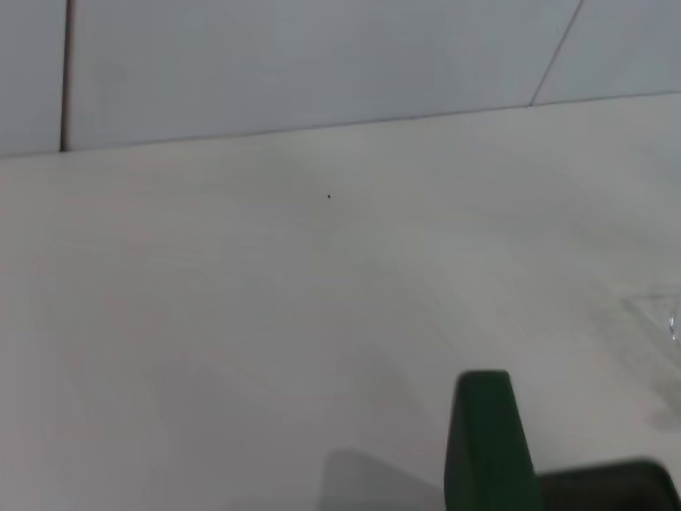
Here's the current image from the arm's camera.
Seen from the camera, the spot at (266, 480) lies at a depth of 0.262 meters.
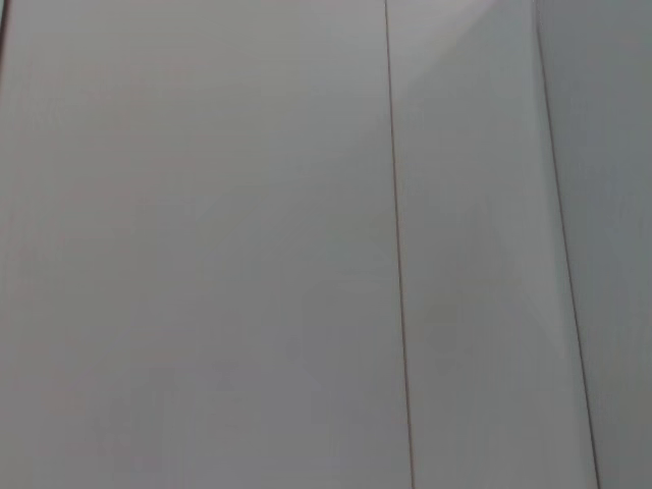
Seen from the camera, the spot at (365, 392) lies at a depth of 0.548 meters.
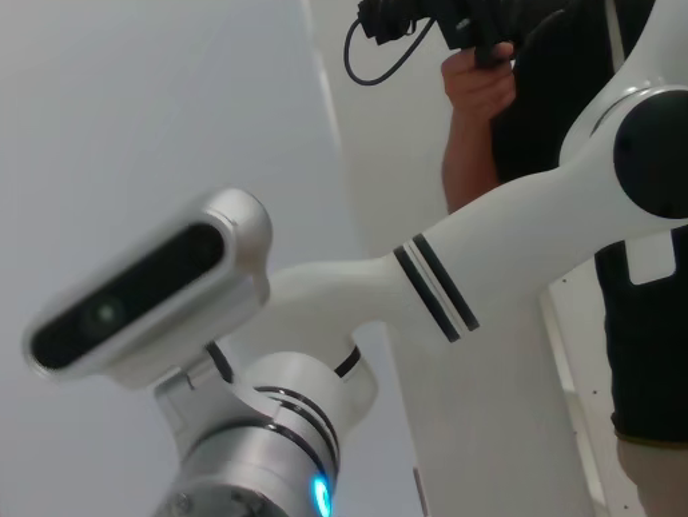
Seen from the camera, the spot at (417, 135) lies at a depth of 1.788 meters.
